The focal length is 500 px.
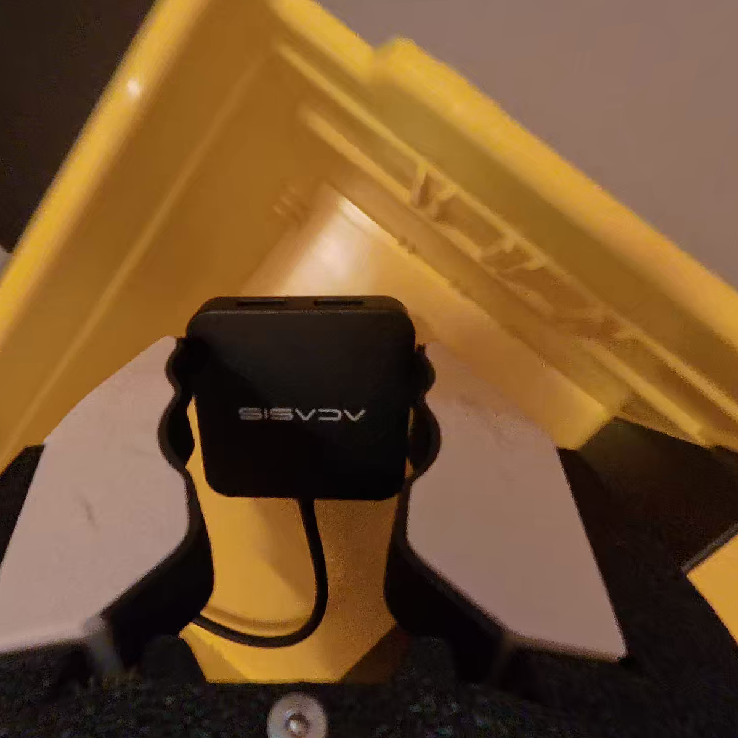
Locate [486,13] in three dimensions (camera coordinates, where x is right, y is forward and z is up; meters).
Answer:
(0.035, 0.172, 0.115)

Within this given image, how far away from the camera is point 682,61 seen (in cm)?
17.3

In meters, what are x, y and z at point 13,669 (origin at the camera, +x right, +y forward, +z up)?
(-0.041, 0.051, -0.035)

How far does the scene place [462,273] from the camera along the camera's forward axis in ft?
0.53

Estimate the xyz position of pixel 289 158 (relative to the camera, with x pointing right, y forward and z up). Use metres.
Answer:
(-0.025, 0.145, 0.061)

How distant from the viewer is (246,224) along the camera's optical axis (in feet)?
0.49

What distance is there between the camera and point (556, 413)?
0.19 meters

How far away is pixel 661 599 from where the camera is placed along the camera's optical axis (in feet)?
0.23

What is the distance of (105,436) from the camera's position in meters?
0.08

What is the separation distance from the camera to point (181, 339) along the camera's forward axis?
0.398 feet

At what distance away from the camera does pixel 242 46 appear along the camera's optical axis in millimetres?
94

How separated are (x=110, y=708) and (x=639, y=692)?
5.7 centimetres

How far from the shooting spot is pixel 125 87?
8.1 cm
